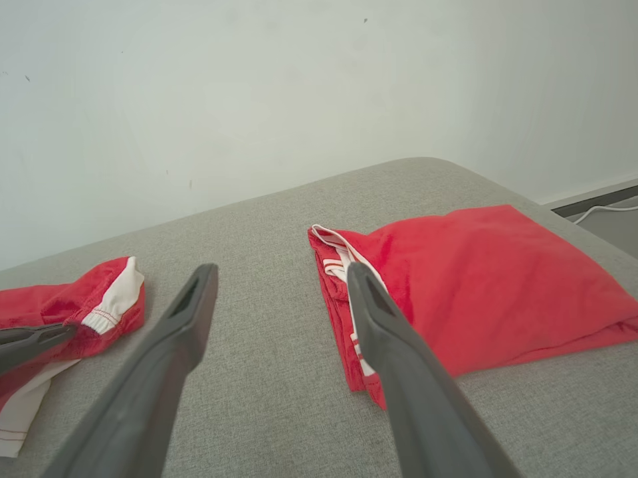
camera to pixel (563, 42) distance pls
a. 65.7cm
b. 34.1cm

a

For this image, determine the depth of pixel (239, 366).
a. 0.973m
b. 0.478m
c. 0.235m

c

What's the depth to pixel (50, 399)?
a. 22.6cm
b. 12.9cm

a

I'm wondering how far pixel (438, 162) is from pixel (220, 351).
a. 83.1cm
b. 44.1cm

b

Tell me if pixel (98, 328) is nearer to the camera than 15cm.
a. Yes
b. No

b

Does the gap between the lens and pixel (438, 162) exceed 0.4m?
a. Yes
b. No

a

